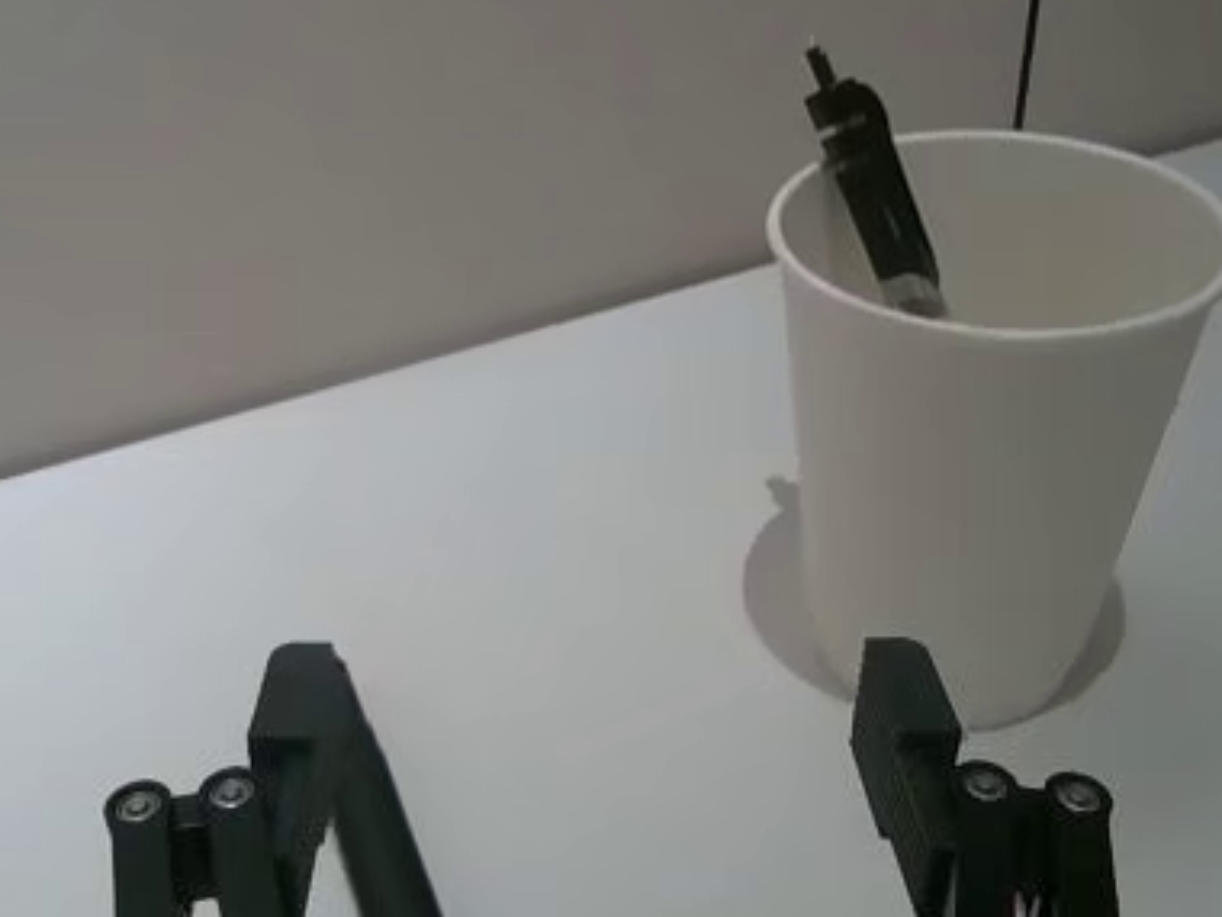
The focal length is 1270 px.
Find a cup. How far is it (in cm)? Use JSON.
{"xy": [982, 439], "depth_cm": 23.3}
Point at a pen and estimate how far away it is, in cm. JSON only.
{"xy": [853, 127], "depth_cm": 26.9}
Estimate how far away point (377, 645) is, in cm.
32.8
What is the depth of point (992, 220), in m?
0.288
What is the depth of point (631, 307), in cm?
46.2
